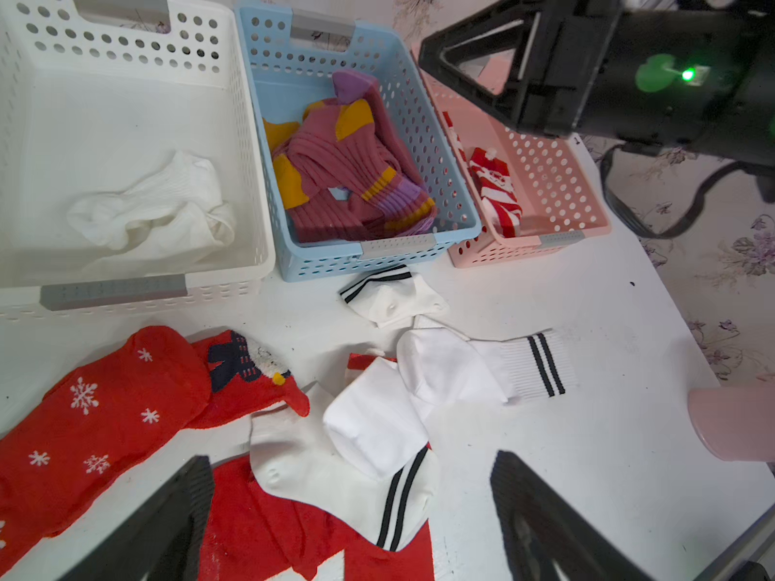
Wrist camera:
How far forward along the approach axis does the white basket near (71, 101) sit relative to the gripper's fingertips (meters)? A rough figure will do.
0.32 meters
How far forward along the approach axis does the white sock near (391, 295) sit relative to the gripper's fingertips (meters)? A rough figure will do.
0.24 meters
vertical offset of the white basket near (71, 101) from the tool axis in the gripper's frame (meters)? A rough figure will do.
up: 0.10 meters
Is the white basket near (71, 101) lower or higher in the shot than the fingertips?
higher
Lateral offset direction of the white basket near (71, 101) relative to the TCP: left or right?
left
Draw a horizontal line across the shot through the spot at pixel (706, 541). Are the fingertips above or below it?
above
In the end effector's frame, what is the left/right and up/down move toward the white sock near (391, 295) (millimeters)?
right: 38 millimeters, down: 73 millimeters
